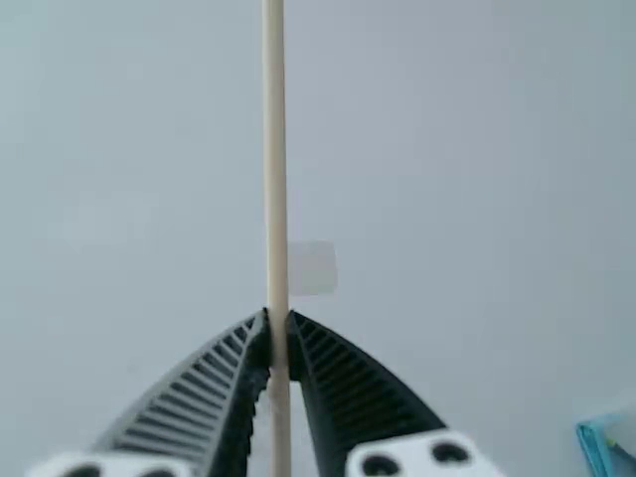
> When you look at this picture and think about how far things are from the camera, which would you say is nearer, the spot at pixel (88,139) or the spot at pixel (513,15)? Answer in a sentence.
The spot at pixel (88,139) and the spot at pixel (513,15) differ in depth, and the closer of them is the spot at pixel (88,139).
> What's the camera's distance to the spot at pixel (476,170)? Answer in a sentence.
The photo places the spot at pixel (476,170) at a depth of 54.4 centimetres.
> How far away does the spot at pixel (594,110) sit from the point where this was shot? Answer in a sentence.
Measured from the camera, the spot at pixel (594,110) is 57.8 centimetres away.
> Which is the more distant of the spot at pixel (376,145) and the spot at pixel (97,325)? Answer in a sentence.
Between the spot at pixel (376,145) and the spot at pixel (97,325), the object deeper in the scene is the spot at pixel (376,145).
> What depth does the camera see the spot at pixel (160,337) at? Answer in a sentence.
Relative to the camera, the spot at pixel (160,337) sits at a depth of 44.8 centimetres.
